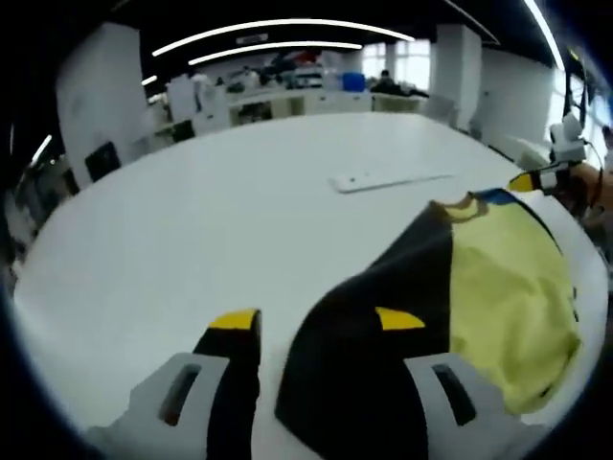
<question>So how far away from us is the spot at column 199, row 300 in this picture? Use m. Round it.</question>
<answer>About 0.17 metres.</answer>
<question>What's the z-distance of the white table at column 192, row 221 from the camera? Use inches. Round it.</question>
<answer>About 10 inches.</answer>
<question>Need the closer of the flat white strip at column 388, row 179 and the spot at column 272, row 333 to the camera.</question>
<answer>The spot at column 272, row 333.</answer>
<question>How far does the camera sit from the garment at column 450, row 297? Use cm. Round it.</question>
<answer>About 15 centimetres.</answer>
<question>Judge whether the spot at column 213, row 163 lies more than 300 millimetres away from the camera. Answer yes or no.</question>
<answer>Yes.</answer>
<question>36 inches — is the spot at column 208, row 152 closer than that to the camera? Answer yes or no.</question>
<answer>Yes.</answer>
